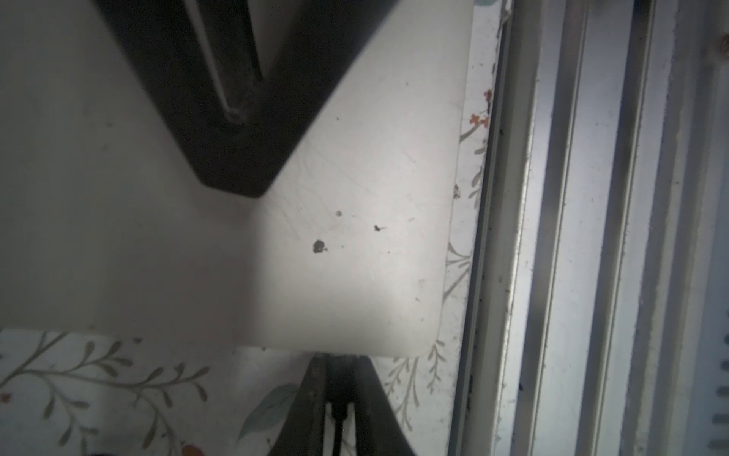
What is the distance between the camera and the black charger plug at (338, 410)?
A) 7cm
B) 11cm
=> A)
